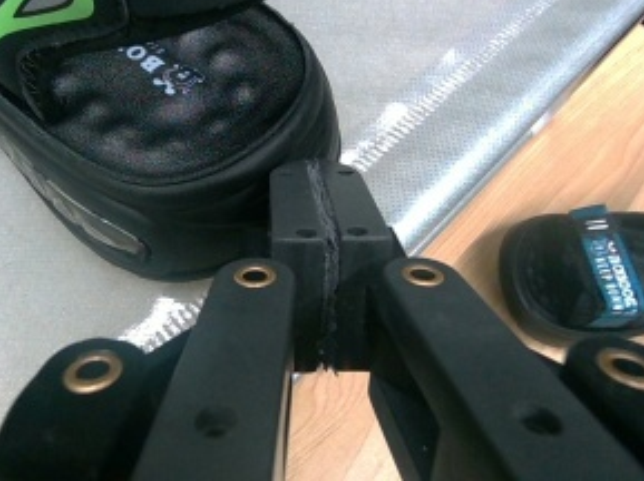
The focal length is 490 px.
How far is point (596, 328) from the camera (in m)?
0.27
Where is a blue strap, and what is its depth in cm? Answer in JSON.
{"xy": [605, 252], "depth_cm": 26.3}
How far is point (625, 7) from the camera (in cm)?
15.4
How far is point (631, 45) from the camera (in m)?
0.41
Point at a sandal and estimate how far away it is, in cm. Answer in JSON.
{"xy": [629, 275], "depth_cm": 25.4}
